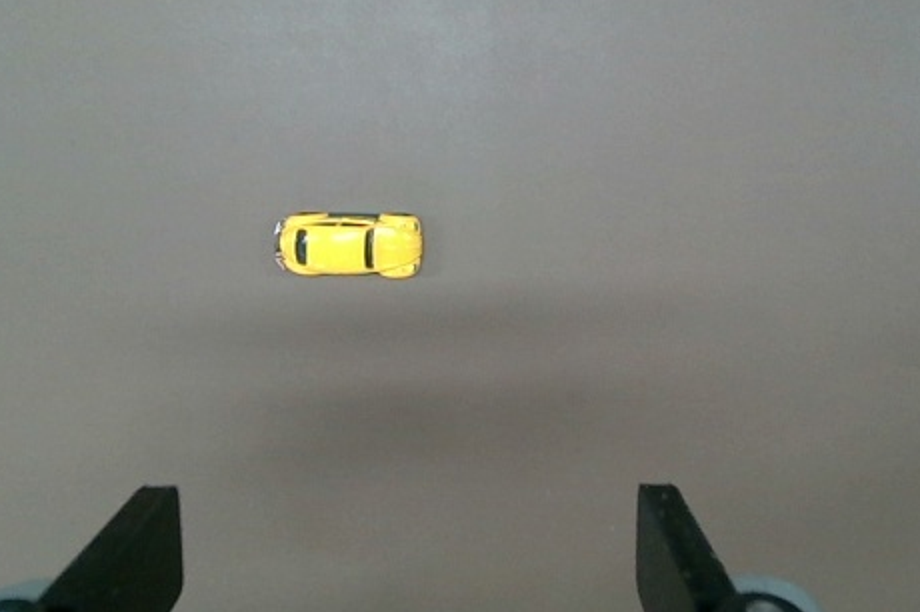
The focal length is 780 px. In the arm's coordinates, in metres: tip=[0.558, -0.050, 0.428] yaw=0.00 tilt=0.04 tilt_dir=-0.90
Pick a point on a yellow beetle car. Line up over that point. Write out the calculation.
Yellow beetle car: at (319, 245)
Where the gripper would land: (434, 222)
Offset right in the picture ≈ -0.085 m
Offset up in the picture ≈ -0.010 m
Picture right, in the arm's axes = (cos(yaw), sin(yaw)) = (cos(0.00), sin(0.00)) = (1.000, 0.000)
Picture up, in the arm's axes = (-sin(yaw), cos(yaw)) = (0.000, 1.000)
Move = offset right × picture right + offset up × picture up = -0.085 × (1.000, 0.000) + (-0.010) × (0.000, 1.000) = (-0.085, -0.010) m
Goal = tip + move = (0.558, -0.050) + (-0.085, -0.010) = (0.473, -0.060) m
Distance to move = √((-0.085)² + (-0.010)²) = 0.086 m
Lined up already (within 0.02 m)? 0.086 ≥ 0.02, so no
